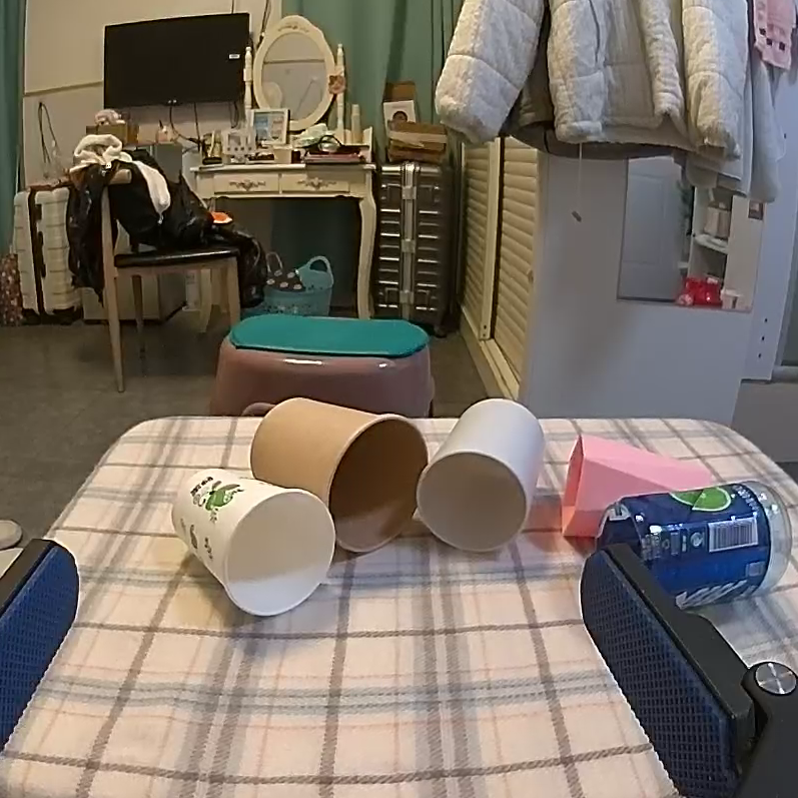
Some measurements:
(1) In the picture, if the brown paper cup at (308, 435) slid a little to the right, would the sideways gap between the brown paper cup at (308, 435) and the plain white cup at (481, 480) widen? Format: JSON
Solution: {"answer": "no"}
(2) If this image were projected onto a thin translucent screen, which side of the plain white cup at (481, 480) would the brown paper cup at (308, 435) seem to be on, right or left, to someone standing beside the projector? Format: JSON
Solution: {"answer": "left"}
